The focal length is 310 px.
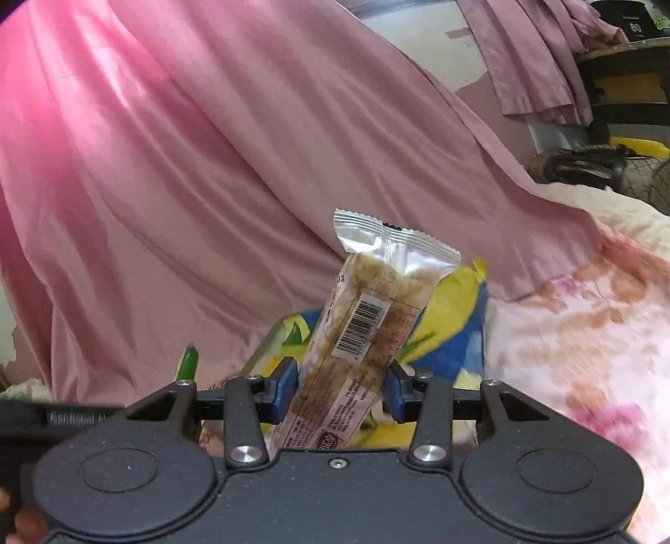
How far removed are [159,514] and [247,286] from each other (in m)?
0.57

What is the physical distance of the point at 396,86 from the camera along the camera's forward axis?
415 mm

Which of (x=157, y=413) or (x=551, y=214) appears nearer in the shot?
(x=157, y=413)

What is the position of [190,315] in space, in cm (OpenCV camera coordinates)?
(-32.5, 5.9, 63.3)

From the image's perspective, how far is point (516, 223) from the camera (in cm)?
41.2

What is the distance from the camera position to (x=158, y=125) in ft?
1.55

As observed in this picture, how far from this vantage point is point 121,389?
0.56 m

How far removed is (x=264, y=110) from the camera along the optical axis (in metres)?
0.44

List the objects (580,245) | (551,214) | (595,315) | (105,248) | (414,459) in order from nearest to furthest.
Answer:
(414,459)
(595,315)
(580,245)
(551,214)
(105,248)

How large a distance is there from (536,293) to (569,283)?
1.77 inches

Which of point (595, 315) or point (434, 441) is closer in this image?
point (434, 441)

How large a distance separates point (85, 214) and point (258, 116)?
0.47 metres

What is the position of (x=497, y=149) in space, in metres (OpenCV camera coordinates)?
(0.251, -0.219, 0.413)

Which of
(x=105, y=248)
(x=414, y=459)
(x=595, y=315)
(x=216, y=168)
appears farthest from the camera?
(x=105, y=248)

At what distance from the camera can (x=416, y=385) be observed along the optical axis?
0.10m

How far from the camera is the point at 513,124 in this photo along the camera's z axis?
1.876 ft

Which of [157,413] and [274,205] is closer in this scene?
[157,413]

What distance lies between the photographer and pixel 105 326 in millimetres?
555

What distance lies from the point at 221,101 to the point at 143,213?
245 millimetres

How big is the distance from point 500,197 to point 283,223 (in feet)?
1.24

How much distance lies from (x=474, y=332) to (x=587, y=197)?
0.26m

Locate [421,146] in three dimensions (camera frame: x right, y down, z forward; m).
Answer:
(0.135, -0.231, 0.460)

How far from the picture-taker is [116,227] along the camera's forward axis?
0.57 meters
